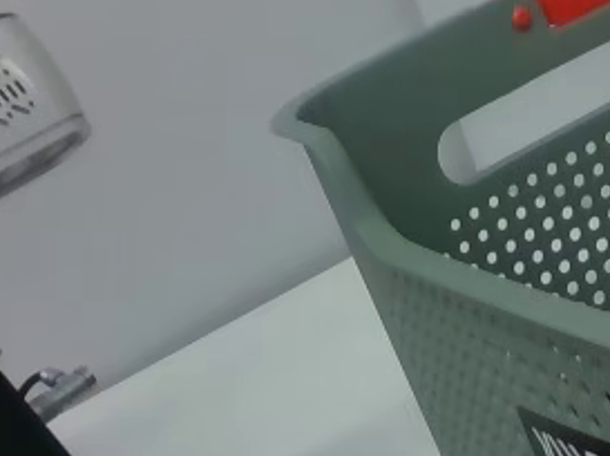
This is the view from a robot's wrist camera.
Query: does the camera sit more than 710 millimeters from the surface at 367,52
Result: Yep
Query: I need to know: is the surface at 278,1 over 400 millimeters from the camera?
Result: Yep
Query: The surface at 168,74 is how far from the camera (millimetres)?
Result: 880 millimeters
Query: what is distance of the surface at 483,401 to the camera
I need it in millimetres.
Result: 430 millimeters
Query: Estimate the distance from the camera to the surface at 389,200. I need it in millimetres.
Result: 532 millimeters
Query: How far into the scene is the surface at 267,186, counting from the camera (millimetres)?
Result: 920 millimeters
